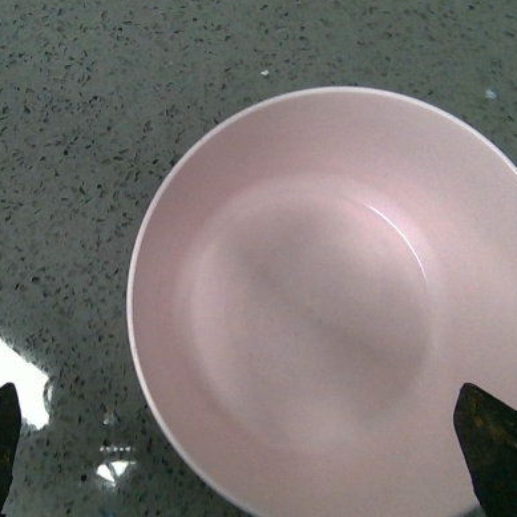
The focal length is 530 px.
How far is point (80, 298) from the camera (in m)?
0.178
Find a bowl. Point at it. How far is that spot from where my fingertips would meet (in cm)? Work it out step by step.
Where the fingertips would meet: pixel (225, 397), depth ~ 10.0 cm
Bowl: pixel (347, 259), depth ~ 18.0 cm
Forward = object depth - fingertip depth = 18.0 - 10.0 = 8.0 cm
Right of the fingertips ~ 4.8 cm
Down from the fingertips ~ -2.9 cm
Distance = sqrt(forward**2 + right**2 + down**2) = sqrt(8.0**2 + 4.8**2 + (-2.9)**2) = 9.8 cm
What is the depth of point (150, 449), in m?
0.172
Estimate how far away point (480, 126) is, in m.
0.190
